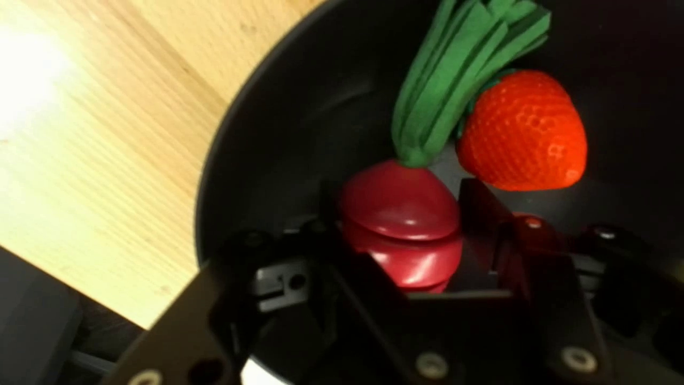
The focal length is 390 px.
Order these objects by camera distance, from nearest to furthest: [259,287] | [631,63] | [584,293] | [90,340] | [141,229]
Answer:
[584,293], [259,287], [631,63], [141,229], [90,340]

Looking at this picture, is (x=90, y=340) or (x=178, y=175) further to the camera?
(x=90, y=340)

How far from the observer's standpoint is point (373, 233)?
0.138 m

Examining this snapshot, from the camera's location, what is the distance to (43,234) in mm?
178

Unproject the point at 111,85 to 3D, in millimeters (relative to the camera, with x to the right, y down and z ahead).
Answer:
(-89, -42, 151)

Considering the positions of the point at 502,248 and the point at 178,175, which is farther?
the point at 178,175

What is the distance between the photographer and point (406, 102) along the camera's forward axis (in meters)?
0.143

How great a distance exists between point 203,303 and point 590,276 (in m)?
0.106

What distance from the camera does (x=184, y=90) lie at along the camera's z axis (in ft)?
0.506

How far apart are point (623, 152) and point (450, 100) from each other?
76mm

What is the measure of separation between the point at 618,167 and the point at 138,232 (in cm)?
21.0

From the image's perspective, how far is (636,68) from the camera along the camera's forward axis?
13.3 cm

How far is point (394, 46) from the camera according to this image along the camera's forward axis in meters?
0.140

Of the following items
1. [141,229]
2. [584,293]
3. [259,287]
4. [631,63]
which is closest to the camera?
[584,293]

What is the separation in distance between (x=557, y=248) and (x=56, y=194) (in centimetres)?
19.2

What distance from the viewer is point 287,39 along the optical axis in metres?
0.095

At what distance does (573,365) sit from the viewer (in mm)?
67

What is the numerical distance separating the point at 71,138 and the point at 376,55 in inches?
4.95

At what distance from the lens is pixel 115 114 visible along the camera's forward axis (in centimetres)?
15.6

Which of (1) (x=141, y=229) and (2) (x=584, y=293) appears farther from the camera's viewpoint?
(1) (x=141, y=229)

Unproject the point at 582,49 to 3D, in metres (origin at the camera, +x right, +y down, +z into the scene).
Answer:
(0.084, -0.051, 0.139)

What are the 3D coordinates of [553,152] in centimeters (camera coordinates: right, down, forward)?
(7.1, -1.4, 13.3)

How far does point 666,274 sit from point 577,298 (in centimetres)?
3.7
